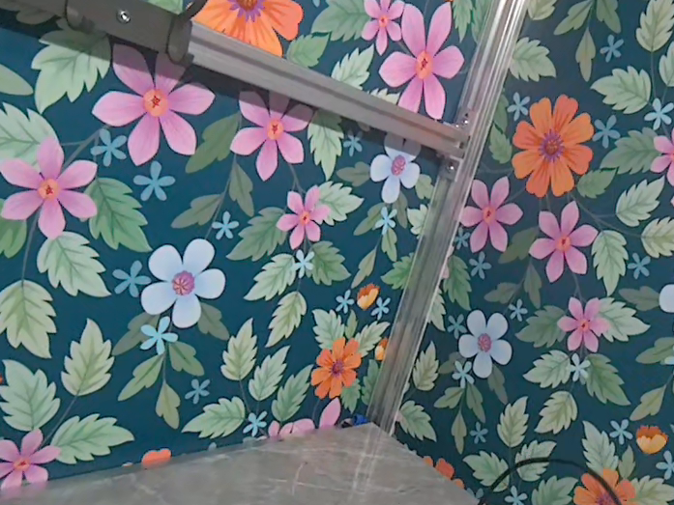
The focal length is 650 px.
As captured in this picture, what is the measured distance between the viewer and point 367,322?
0.934 meters

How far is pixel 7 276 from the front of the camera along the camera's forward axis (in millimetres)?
632

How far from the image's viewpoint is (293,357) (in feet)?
2.829

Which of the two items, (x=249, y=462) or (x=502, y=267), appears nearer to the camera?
(x=249, y=462)

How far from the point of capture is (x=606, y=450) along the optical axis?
0.749 metres

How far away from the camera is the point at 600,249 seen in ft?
2.560

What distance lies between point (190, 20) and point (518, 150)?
0.441m

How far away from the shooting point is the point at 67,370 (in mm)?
685

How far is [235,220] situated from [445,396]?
0.387m

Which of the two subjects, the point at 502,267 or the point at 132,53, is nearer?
the point at 132,53

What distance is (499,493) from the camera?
0.858 meters

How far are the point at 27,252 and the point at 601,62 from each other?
25.17 inches

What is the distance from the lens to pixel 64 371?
684 mm

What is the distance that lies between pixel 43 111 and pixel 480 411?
1.928 ft

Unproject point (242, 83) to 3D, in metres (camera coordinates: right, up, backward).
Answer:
(-0.079, 0.146, -0.711)

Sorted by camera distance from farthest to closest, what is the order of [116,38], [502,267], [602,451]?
[502,267] → [602,451] → [116,38]

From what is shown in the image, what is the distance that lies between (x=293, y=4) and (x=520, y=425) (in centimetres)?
53.7

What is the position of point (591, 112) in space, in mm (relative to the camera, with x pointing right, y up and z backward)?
(321, 167, -805)

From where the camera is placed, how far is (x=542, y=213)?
2.774ft

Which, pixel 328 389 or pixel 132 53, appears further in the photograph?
pixel 328 389

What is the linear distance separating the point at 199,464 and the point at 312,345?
0.203 meters

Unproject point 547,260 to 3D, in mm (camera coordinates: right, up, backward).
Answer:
(278, -8, -834)

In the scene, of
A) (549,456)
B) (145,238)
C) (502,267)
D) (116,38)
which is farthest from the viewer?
(502,267)
